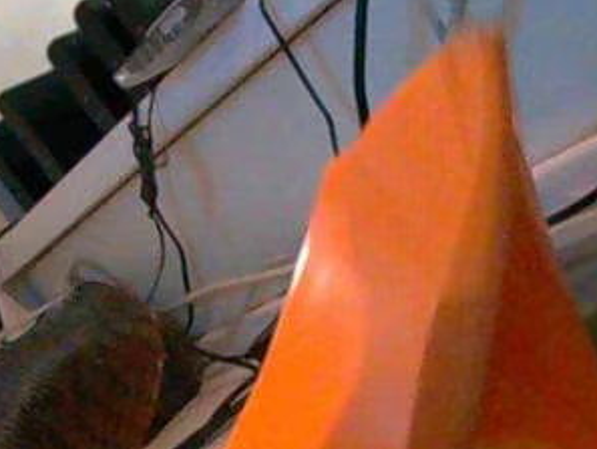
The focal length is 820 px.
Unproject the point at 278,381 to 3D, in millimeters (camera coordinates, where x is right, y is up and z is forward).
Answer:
(-7, -56, 287)

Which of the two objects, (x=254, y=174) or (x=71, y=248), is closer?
(x=254, y=174)

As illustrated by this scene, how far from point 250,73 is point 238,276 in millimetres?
195

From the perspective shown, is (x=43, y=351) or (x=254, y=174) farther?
(x=254, y=174)

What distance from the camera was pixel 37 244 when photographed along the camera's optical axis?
85.6cm

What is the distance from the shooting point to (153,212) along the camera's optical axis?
2.315ft

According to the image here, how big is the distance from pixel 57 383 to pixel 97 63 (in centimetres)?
74.6

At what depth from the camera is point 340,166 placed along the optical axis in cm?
27.0

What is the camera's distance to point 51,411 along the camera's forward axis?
75mm

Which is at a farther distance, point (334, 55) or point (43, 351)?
point (334, 55)

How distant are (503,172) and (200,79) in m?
0.508

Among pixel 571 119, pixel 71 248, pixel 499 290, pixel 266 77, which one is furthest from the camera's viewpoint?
pixel 71 248

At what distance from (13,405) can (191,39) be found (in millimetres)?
510

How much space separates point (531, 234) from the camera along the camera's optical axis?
11.9 centimetres

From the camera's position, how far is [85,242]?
819mm

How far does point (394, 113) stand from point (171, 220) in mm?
506

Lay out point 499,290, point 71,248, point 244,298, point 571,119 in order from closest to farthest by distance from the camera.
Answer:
point 499,290 → point 571,119 → point 244,298 → point 71,248

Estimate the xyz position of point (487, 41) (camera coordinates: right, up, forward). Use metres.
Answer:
(0.029, 0.028, 0.124)

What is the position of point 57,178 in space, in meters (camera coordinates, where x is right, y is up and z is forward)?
(-0.246, 0.046, 0.851)

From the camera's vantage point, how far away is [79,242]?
32.47 inches

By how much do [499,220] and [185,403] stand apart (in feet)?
2.200

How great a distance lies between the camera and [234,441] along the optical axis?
0.287m

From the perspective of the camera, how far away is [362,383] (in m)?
0.261
